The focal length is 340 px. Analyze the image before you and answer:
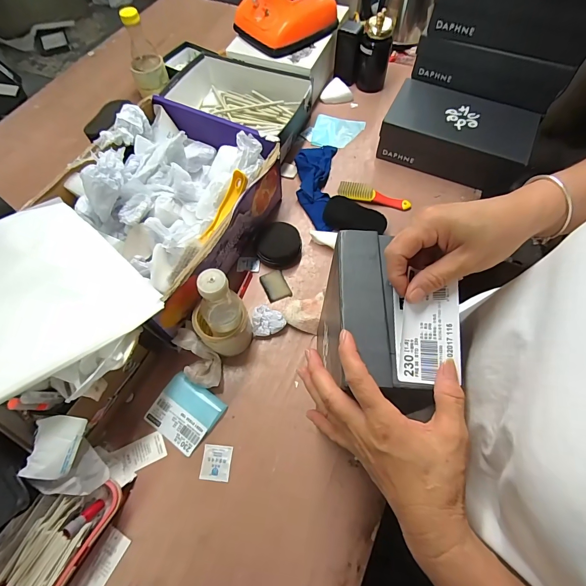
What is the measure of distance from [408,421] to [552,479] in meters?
0.09

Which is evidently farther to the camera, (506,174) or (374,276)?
(506,174)

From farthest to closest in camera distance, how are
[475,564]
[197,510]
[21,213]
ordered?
[21,213] > [197,510] > [475,564]

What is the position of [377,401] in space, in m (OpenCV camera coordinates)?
(0.065, 0.083, 0.260)

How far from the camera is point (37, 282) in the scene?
1.612ft

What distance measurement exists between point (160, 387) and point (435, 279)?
0.48 meters

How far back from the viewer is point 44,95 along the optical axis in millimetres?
894

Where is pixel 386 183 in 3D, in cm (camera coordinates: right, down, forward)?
(21.2, -24.8, 76.3)

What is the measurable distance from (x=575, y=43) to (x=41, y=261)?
97.6cm

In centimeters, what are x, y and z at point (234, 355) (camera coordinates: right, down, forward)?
(-10.4, 11.1, 59.5)

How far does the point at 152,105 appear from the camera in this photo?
0.68 m

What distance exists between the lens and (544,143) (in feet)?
3.74

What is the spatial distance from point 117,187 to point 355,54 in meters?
0.71

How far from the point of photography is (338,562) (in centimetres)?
46.6

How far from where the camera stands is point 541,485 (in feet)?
0.64

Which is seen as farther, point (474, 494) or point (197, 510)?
point (197, 510)

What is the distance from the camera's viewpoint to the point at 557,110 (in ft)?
3.17

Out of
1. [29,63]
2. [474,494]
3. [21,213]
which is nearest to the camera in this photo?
[474,494]

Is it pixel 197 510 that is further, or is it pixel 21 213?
pixel 21 213

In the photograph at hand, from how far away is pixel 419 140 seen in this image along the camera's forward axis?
715 mm

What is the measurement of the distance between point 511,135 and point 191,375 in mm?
775

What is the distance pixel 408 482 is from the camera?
244 millimetres

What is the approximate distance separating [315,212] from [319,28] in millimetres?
490
